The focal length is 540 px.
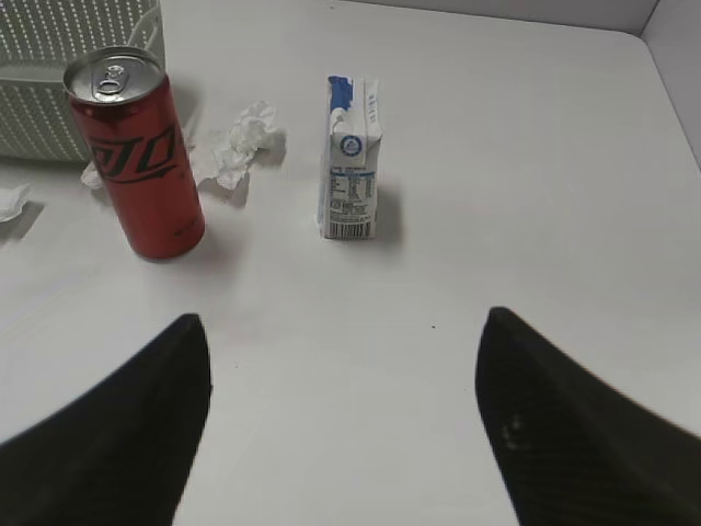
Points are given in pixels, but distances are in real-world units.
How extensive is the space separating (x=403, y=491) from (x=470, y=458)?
0.044 meters

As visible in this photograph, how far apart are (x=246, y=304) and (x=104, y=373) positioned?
0.096 m

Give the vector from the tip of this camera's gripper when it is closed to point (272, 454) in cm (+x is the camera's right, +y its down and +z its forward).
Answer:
(-4.5, 9.5, 18.6)

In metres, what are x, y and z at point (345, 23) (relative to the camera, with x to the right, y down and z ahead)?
(-0.008, -0.250, 0.615)

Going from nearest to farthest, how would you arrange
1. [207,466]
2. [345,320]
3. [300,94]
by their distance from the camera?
[207,466] < [345,320] < [300,94]

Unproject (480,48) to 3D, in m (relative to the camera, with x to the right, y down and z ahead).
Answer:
(0.140, -0.214, 0.596)

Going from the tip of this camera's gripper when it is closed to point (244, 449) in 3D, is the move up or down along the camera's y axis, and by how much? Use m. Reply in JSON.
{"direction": "down", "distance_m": 0.092}

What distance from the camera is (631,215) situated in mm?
446

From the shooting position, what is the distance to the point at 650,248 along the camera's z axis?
42.4cm

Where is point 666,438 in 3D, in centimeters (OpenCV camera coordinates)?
(4.2, 2.6, 7.2)

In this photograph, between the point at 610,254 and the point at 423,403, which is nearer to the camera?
the point at 423,403

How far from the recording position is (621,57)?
60.1 cm

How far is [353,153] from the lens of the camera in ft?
1.120

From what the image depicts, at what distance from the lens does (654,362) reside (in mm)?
360

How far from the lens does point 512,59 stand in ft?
1.924

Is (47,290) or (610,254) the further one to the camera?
(610,254)

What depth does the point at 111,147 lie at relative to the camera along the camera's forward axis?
0.997 feet

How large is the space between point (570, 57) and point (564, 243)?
277mm

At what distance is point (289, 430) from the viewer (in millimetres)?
317

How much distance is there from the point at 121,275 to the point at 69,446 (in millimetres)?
332

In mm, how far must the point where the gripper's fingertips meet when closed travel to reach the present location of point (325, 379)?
226

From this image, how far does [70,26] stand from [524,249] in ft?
1.483

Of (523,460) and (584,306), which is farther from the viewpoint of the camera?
(584,306)

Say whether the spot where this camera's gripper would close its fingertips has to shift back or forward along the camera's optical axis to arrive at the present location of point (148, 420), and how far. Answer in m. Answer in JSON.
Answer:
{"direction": "back", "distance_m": 0.034}

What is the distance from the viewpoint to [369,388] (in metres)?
0.336

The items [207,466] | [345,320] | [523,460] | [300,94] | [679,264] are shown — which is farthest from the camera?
[300,94]
